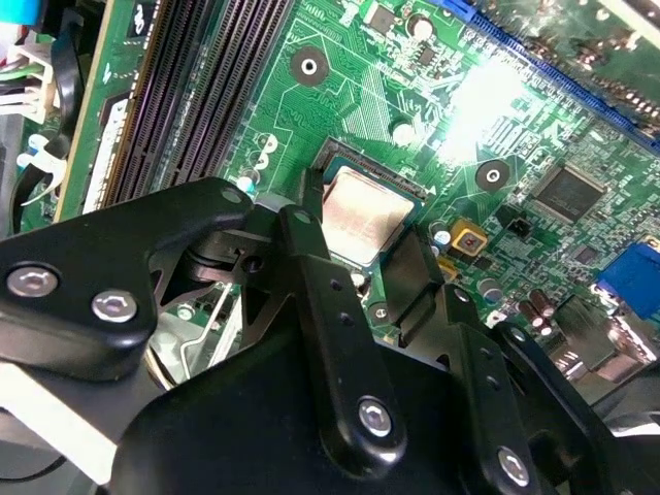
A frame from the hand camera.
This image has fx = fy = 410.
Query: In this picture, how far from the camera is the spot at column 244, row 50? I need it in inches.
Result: 4.9in
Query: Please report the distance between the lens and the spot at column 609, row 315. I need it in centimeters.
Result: 18.0cm
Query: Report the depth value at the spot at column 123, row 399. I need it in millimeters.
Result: 63mm
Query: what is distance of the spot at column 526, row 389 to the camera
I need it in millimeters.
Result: 106mm
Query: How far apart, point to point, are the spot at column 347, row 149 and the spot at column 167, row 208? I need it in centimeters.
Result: 7.1cm
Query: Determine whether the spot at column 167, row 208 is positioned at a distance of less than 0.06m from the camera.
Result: no
